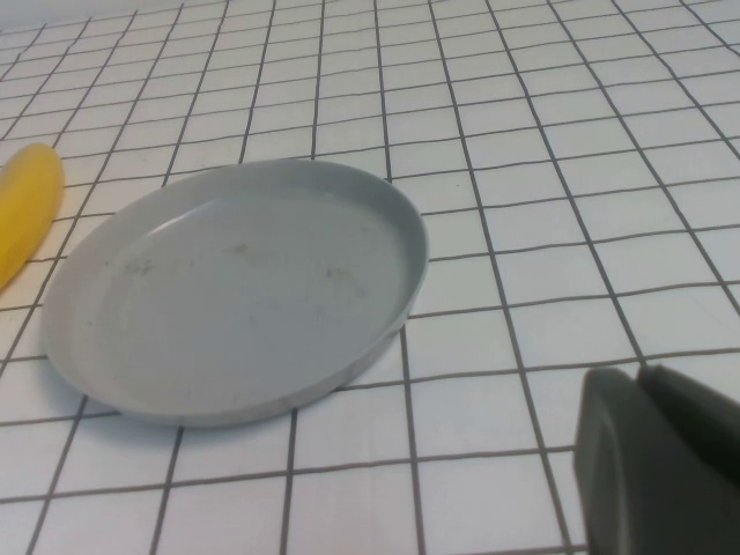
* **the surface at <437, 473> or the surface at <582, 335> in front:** surface at <437, 473>
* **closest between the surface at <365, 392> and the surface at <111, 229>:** surface at <365, 392>
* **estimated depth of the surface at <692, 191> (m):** 0.37
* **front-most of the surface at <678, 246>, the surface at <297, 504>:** surface at <297, 504>
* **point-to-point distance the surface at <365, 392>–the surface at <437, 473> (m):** 0.05
